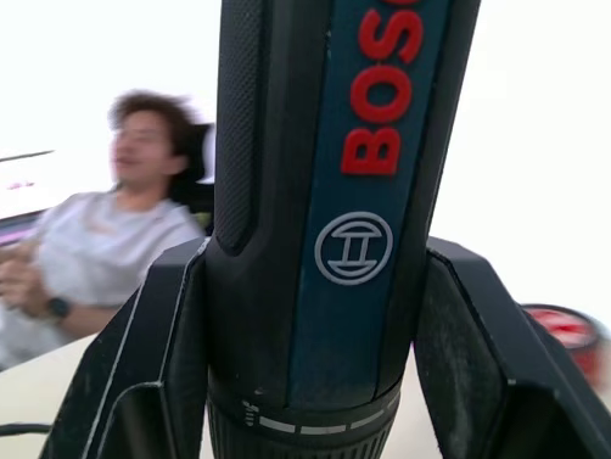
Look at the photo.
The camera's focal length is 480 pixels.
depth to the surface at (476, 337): 65mm
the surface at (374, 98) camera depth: 62mm
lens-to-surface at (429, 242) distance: 83mm
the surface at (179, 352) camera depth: 61mm
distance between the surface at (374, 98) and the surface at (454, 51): 13mm
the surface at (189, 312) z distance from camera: 68mm
